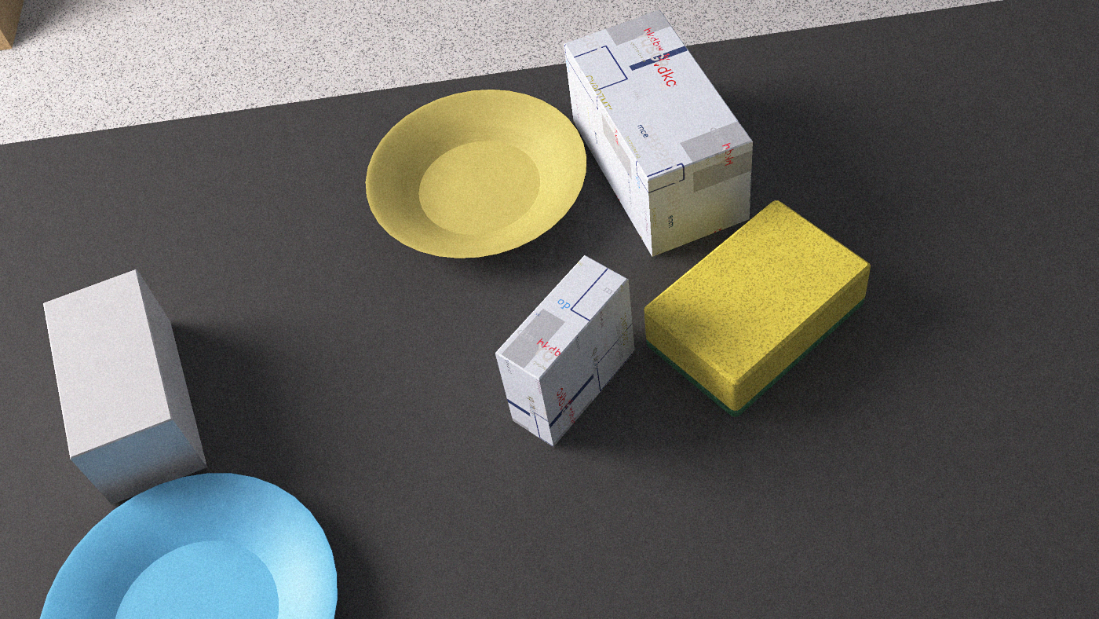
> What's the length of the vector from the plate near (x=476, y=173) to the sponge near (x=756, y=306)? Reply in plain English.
From the plate near (x=476, y=173) to the sponge near (x=756, y=306) it is 22.8 cm.
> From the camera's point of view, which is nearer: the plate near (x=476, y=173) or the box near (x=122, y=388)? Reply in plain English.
Checking the plate near (x=476, y=173) against the box near (x=122, y=388), the one with less depth is the box.
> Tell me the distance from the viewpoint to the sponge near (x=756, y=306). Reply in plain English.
From the lens, the sponge near (x=756, y=306) is about 68.3 cm away.
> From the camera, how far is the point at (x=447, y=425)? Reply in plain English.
From where the picture was taken, the point at (x=447, y=425) is about 70.4 cm away.
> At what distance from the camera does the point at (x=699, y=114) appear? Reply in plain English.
The estimated depth of the point at (x=699, y=114) from the camera is 72.4 cm.
